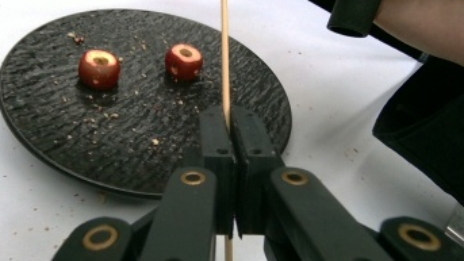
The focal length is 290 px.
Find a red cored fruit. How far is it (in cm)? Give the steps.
Pixel: (99, 64)
Opposite edges: (79, 69), (119, 69)
Size in the image = 119 - 79 = 40 px
Real size ~ 2.8 cm
Depth = focal length * real size / size in the image = 290 * 2.8 / 40 = 20.3 cm
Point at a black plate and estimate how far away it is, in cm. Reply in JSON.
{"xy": [91, 131], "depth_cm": 18.0}
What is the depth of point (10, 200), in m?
0.152
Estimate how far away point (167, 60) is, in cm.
24.2
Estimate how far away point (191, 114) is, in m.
0.219
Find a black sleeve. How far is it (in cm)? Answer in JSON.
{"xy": [428, 126], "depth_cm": 17.1}
